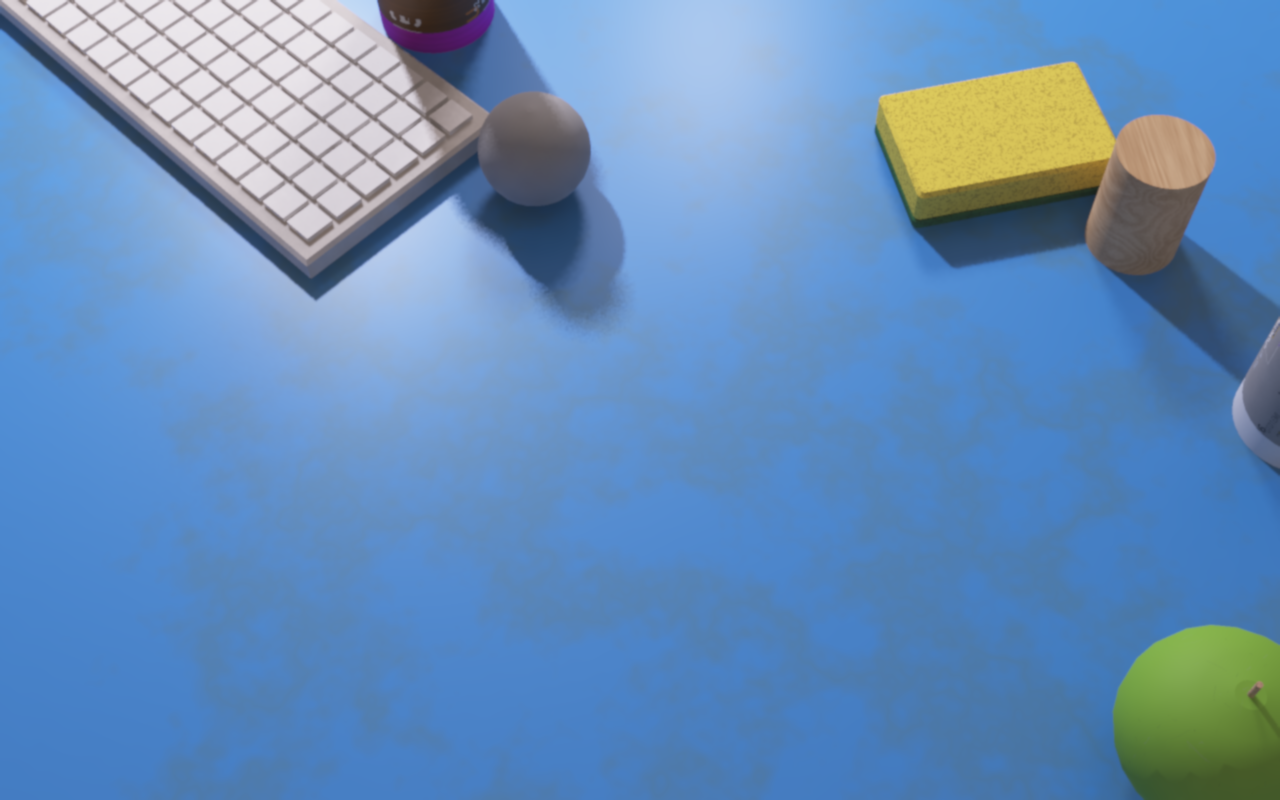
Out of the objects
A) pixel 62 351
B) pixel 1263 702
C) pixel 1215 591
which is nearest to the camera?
pixel 1263 702

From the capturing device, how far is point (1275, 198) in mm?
776

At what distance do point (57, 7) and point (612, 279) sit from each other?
35.7 centimetres

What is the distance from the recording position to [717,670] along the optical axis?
25.52 inches

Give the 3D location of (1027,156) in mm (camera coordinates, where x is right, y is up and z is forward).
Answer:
(192, 121, 760)

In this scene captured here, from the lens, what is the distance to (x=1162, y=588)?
663mm

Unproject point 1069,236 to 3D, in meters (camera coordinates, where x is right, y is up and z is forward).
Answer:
(0.215, 0.082, 0.766)

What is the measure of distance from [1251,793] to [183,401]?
0.491m

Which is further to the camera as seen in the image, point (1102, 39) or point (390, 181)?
point (1102, 39)

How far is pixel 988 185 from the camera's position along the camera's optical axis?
29.65 inches

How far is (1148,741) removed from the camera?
571mm

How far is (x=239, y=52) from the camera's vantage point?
0.826m

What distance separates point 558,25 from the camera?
2.798 ft

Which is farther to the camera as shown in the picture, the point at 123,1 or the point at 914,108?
the point at 123,1

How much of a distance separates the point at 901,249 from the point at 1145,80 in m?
0.179

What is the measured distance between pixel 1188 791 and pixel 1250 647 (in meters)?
0.059

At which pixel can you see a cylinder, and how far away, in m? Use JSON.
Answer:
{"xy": [1148, 194], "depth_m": 0.704}

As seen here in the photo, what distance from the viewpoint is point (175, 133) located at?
0.798 meters
